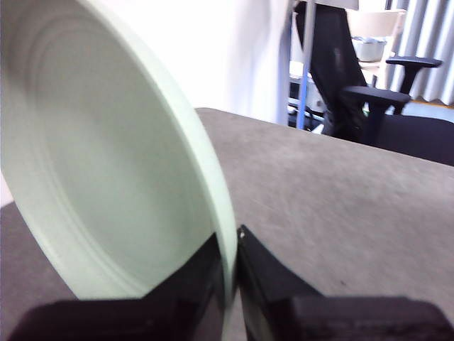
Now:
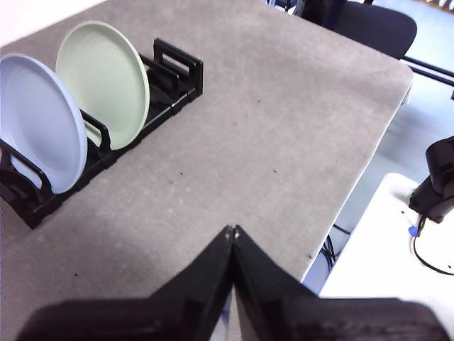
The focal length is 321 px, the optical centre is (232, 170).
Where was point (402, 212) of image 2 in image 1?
out of view
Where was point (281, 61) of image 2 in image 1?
[352, 204]
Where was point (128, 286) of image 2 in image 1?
out of view
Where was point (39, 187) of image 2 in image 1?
out of view
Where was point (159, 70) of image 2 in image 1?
hidden
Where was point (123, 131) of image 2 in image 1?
out of view
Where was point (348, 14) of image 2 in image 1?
[385, 128]
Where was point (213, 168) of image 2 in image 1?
out of view
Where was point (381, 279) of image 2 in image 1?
out of view
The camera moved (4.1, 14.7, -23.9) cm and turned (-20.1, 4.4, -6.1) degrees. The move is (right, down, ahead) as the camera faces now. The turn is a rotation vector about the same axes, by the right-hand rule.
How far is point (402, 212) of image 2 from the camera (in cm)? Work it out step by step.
In image 1: out of view, so can't triangulate
Depth ≈ 54.5 cm
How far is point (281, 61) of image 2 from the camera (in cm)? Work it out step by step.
In image 1: (352, 204)
Lens distortion: small
Without the rotation = (352, 204) rotated by (20.1, -4.4, 6.1) degrees = (328, 102)
Shift in x = 328 - 281 = 47 px
Pixels from centre = 328 - 232 = 96 px
Depth = (focal length × move right - pixels from centre × move ahead) / shift = (321 × 4.1 - 96 × (-23.9)) / 47 = (1316.1 - (-2294.4)) / 47 = 3610.5 / 47 = 76.8 cm
